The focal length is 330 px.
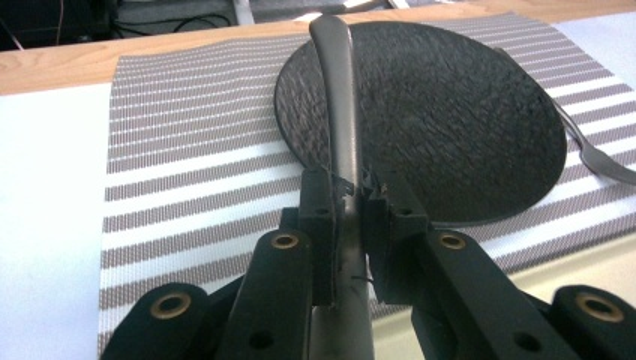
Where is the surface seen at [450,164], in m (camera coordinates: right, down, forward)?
(0.091, -0.011, 0.224)

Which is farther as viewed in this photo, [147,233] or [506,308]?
[147,233]

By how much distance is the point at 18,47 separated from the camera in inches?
38.17

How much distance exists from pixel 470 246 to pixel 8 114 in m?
0.32

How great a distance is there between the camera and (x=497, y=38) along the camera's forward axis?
33.8cm

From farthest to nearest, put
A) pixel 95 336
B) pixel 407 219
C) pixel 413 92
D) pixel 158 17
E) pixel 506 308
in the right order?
pixel 158 17, pixel 413 92, pixel 95 336, pixel 407 219, pixel 506 308

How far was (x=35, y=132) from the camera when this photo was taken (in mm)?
231

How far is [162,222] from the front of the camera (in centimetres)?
19.6

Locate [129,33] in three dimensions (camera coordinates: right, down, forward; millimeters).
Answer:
(-807, -630, 1384)

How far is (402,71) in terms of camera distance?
277 mm

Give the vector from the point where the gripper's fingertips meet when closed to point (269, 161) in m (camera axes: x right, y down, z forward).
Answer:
(-0.044, -0.021, 0.114)

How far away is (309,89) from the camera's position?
0.25 metres

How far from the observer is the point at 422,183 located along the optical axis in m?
0.21

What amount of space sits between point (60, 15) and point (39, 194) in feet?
4.06

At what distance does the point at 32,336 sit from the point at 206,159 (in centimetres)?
12.9

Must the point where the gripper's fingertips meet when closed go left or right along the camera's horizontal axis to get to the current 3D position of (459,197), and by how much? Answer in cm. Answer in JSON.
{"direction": "right", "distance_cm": 7.9}

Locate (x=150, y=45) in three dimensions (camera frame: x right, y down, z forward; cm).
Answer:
(-16.9, -13.7, 32.7)

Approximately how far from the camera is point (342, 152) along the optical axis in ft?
0.34

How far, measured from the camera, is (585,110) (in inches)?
10.99

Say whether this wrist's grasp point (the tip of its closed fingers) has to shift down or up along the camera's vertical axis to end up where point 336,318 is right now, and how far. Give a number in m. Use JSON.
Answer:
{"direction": "down", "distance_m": 0.028}

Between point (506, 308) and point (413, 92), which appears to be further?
point (413, 92)

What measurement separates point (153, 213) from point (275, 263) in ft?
0.53

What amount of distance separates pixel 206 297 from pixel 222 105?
219 millimetres

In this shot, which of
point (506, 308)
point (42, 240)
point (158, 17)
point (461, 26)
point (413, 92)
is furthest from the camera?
point (158, 17)

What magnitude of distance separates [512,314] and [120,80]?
1.018 ft

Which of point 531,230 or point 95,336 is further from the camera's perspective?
point 531,230

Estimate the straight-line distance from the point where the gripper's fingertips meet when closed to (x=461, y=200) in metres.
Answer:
0.12
